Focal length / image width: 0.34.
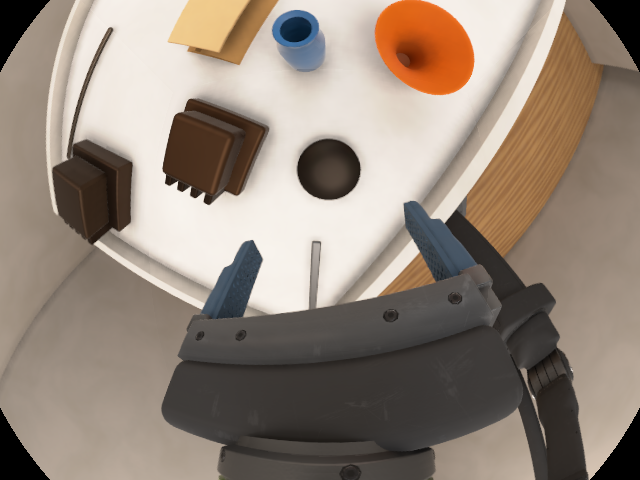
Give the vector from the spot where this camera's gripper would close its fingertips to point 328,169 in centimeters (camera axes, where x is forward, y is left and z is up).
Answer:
(12.9, -0.6, 9.0)

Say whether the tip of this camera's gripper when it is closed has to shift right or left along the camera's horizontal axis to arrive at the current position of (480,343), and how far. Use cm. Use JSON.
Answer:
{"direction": "right", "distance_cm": 3.5}

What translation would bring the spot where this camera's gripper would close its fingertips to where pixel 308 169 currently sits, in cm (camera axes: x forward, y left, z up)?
(13.2, 2.1, 9.1)

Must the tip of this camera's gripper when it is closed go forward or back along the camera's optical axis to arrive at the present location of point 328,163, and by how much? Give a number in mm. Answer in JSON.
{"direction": "forward", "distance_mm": 125}

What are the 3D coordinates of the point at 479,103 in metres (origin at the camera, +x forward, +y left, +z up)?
(0.224, -0.245, 0.210)

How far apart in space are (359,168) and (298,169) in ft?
0.277

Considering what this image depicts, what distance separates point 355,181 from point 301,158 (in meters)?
0.081

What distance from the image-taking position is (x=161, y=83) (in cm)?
21.6

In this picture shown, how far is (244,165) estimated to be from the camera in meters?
0.271

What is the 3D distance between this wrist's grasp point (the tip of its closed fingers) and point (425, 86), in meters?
0.185

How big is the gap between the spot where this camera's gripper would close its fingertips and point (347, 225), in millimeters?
203

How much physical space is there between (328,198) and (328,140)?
84 mm

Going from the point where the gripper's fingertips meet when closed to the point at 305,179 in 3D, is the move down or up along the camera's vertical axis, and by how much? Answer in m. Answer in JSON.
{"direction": "up", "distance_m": 0.079}

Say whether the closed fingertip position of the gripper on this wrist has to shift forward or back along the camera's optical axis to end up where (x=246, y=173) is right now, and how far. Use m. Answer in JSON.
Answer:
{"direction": "forward", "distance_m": 0.125}

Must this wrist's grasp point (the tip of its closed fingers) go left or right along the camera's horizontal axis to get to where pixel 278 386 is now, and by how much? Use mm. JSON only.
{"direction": "left", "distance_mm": 17}

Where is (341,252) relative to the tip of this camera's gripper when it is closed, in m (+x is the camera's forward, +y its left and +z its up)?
(0.228, -0.032, -0.027)

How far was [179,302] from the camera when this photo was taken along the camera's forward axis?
1.214 metres

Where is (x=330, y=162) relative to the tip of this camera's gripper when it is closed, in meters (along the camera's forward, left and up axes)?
(0.124, -0.008, 0.098)

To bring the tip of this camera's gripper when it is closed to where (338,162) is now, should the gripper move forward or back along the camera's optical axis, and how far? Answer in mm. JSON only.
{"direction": "forward", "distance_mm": 124}

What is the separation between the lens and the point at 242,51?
203 millimetres
